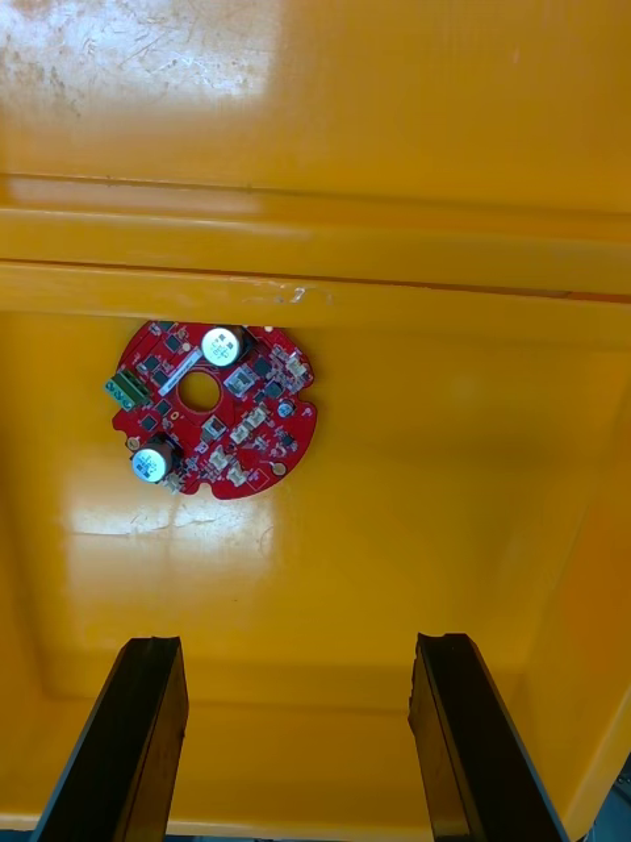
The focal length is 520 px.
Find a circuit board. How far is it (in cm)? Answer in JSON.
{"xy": [259, 425], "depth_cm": 23.0}
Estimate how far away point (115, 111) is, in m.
0.19
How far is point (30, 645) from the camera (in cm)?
30.5
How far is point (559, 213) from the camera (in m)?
0.20
